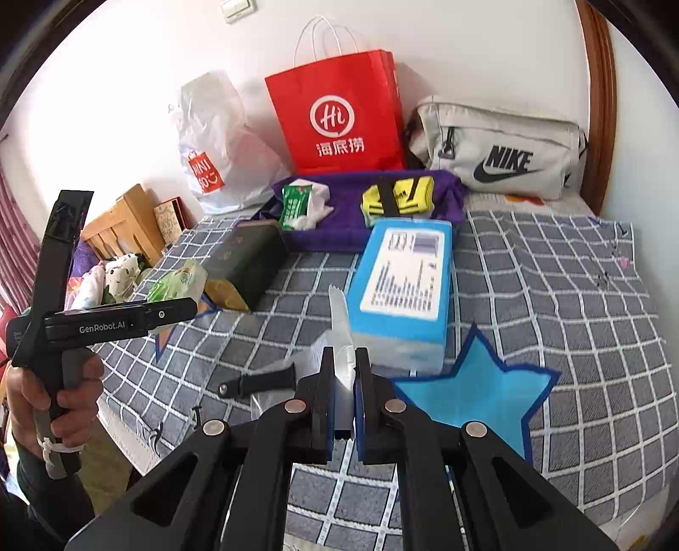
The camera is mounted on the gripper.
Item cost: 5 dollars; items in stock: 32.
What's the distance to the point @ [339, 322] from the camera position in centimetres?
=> Around 13.6 centimetres
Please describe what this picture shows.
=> A black gripper holds a thin whitish item over a bed-like surface with a grid-patterned cover, where bags, packages and a purple tray are laid out, while a hand grips a black handle at the left.
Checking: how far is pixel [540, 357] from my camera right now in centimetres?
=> Around 18.4 centimetres
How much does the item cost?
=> The item costs 5 dollars.
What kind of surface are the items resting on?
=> A grey cover with white grid lines
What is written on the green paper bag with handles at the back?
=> The bag is red; it says "Hi" and "海底捞".
